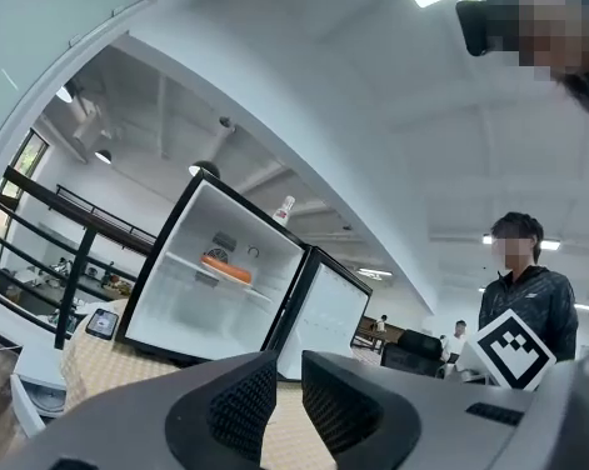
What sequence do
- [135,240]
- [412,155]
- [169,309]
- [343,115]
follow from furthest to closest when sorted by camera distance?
[412,155]
[343,115]
[135,240]
[169,309]

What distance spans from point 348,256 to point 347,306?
4630 millimetres

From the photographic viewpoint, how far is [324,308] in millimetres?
631

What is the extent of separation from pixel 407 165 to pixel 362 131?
1093 millimetres

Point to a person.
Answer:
[528,299]

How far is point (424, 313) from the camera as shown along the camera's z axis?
432.8 cm

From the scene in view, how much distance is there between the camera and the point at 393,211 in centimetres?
264.5

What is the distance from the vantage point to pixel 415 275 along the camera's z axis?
331.1 cm

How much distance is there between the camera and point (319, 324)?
615 mm

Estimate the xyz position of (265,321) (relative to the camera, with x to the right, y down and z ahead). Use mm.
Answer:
(-94, 284, 572)

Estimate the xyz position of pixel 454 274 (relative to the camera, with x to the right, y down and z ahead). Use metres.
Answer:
(4.395, 0.961, 4.226)

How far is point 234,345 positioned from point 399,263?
9.620ft

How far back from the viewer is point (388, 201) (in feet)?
8.40

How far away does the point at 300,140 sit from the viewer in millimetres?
1652

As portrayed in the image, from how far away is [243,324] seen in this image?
63.8 cm

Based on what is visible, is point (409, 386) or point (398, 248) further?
point (398, 248)

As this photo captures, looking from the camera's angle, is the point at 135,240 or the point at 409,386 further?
the point at 135,240

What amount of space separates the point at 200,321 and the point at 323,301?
18.10 inches
